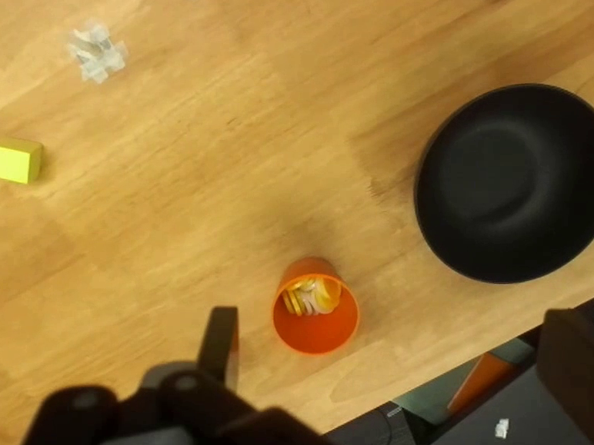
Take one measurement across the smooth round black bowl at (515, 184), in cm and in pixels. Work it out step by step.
True size ~ 17.3 cm
Opposite edges: (457, 271), (575, 95)
Apparent size = sqrt((575 - 457)**2 + (271 - 95)**2) = 212 px
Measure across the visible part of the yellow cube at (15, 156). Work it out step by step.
True size ~ 3.8 cm
Opposite edges: (11, 180), (18, 139)
Apparent size = sqrt((18 - 11)**2 + (180 - 139)**2) = 42 px
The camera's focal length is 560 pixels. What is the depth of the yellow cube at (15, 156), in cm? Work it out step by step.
Distance = focal length * true size / apparent size = 560 * 3.8 / 42 = 50.7 cm
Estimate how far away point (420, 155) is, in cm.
53.3
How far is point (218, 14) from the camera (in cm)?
49.2
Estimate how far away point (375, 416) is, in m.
1.59
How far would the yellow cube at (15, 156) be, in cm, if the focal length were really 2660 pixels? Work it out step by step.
Distance = focal length * true size / apparent size = 2660 * 3.8 / 42 = 240.7 cm
